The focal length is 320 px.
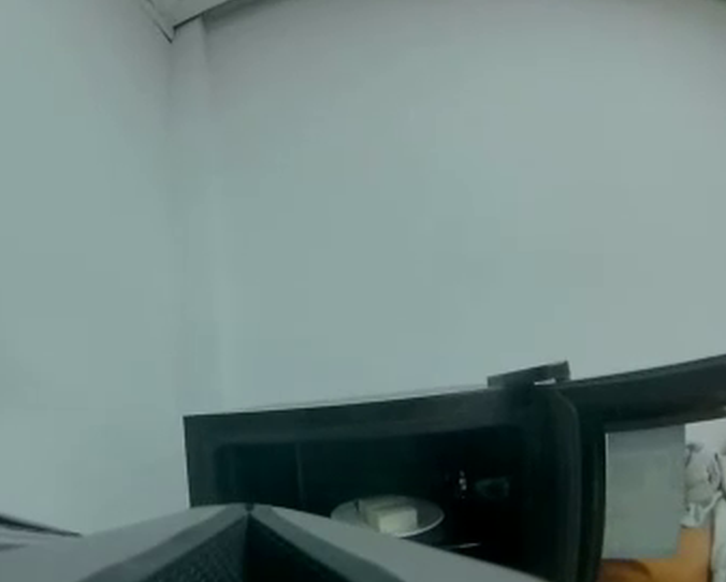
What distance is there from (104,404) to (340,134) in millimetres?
975

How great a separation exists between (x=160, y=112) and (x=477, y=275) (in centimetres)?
114.6

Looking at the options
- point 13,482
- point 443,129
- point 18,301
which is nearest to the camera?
point 13,482

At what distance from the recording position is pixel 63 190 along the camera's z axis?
516 mm

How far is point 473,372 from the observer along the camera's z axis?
77.5 cm

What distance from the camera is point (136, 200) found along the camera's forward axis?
0.759 metres

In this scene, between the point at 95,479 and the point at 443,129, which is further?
the point at 443,129

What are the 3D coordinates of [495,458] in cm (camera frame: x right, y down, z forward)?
(14.9, 16.8, 32.4)

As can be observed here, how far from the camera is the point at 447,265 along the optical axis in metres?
0.850

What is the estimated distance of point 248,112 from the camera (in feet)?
3.402

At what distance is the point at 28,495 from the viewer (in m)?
0.278

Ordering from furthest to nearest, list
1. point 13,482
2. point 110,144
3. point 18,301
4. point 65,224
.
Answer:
point 110,144 > point 65,224 > point 18,301 > point 13,482

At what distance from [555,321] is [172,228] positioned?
3.566 ft

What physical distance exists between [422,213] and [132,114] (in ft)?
3.002

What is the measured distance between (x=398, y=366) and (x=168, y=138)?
1.064 meters

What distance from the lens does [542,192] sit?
888 mm

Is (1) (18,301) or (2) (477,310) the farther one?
(2) (477,310)

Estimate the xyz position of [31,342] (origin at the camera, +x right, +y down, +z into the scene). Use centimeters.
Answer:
(-57.5, 6.9, 37.4)

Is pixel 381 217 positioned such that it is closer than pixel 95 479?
No

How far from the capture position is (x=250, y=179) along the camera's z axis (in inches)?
37.63

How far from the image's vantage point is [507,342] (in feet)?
2.593

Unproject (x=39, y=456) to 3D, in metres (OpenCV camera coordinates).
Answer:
(-0.539, 0.274, 0.325)

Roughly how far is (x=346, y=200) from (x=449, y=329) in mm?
433
